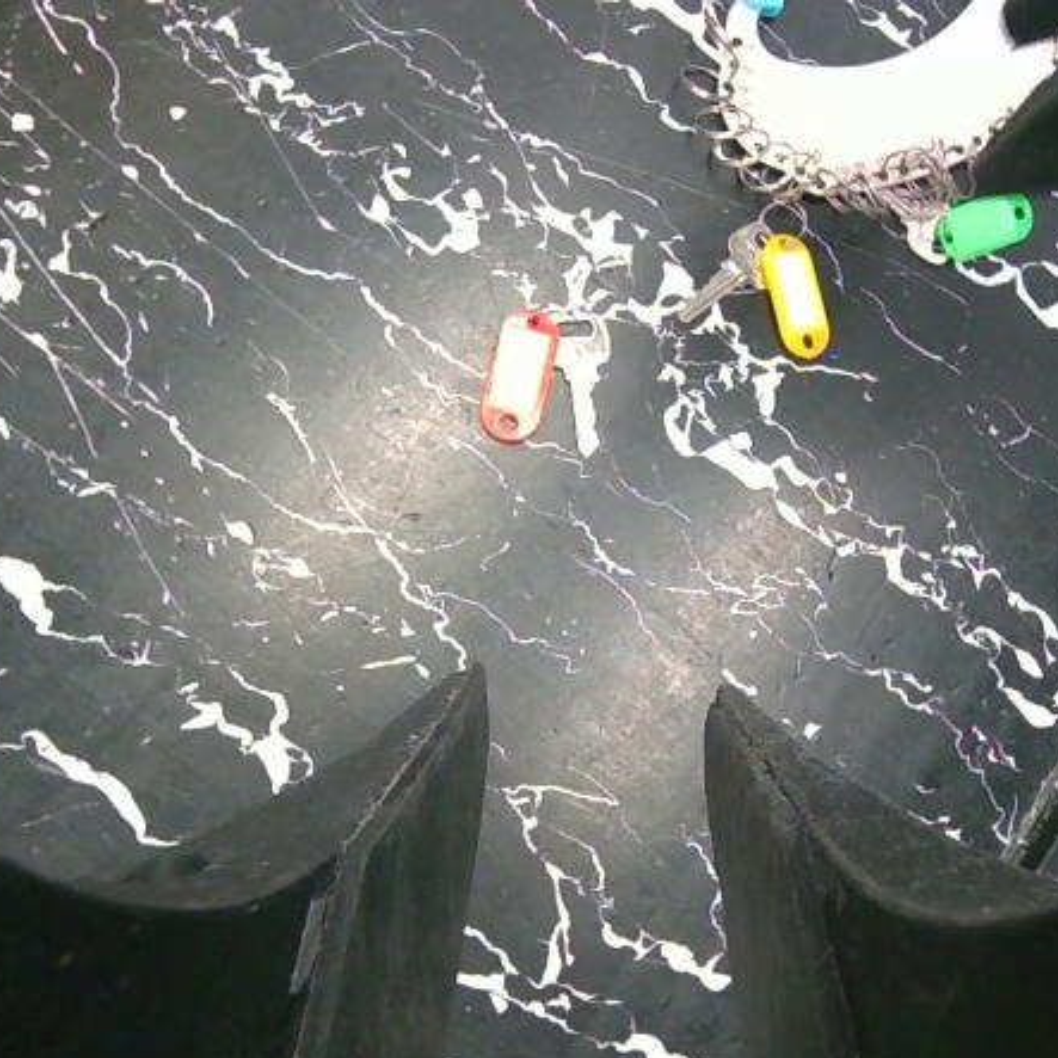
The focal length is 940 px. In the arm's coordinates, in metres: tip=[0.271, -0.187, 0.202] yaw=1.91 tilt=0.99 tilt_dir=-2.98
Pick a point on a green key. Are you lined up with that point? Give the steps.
Green key: at (977, 228)
Where the gripper would land, going straight down: (457, 684)
Error right in the image: about 0.208 m
Error up in the image: about 0.187 m
Image right, in the arm's axes = (cos(yaw), sin(yaw)) = (cos(1.91), sin(1.91)) = (-0.333, 0.943)
Image up, in the arm's axes = (-sin(yaw), cos(yaw)) = (-0.943, -0.333)
Move = error right * image right + error up * image up = 0.208 * (-0.333, 0.943) + 0.187 * (-0.943, -0.333) = (-0.246, 0.134) m
Target = tip + move = (0.271, -0.187) + (-0.246, 0.134) = (0.025, -0.053) m
Distance to move = sqrt((-0.246)^2 + 0.134^2) = 0.280 m
Lined up (within 0.02 m)? 0.280 >= 0.02, so no
